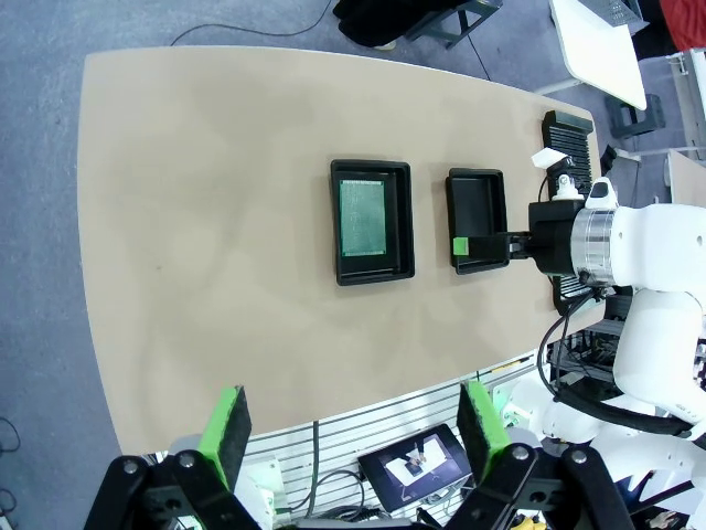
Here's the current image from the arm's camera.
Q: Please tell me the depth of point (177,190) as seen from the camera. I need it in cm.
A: Looks like 50.3 cm.
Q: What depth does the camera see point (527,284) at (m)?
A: Roughly 0.818 m from the viewpoint.
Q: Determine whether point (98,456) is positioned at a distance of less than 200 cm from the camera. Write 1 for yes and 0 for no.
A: 1
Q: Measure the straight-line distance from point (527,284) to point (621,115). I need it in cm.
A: Looks like 289.7 cm.
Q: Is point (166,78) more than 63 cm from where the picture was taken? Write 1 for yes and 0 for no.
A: 0
